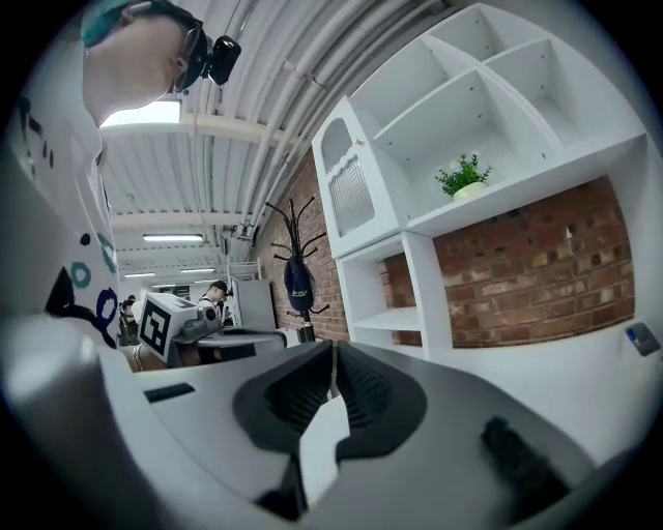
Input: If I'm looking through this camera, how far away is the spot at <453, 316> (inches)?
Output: ~20.3 in
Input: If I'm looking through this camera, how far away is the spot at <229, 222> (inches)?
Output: ~107.5 in
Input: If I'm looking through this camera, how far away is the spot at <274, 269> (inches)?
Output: ~91.4 in
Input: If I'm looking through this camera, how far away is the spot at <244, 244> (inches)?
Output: ~140.2 in
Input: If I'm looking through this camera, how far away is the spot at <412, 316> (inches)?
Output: ~18.5 in
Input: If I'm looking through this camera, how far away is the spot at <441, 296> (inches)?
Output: ~17.7 in
